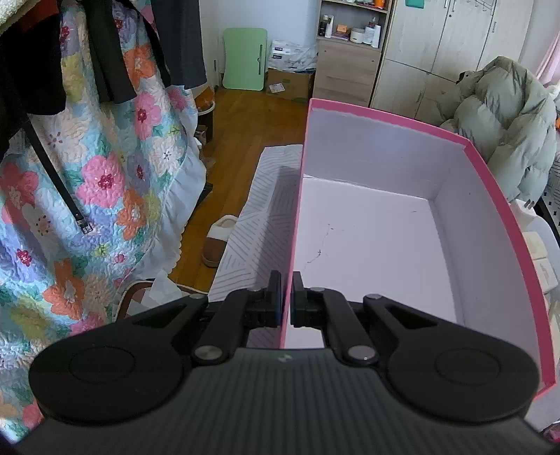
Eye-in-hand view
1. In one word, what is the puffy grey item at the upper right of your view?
Jacket
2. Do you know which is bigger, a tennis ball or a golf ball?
A tennis ball is bigger than a golf ball.
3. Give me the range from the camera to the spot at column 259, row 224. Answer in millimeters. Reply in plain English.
Close to 278 mm.
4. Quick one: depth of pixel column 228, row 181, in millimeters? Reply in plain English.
Its depth is about 1397 mm.
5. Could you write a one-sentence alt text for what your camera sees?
A black gripper hovers by an empty pink-edged box in a cluttered room with a wooden floor.
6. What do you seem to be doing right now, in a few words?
Reaching over an empty box
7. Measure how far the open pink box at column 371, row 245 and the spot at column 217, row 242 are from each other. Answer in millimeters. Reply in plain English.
~907 mm
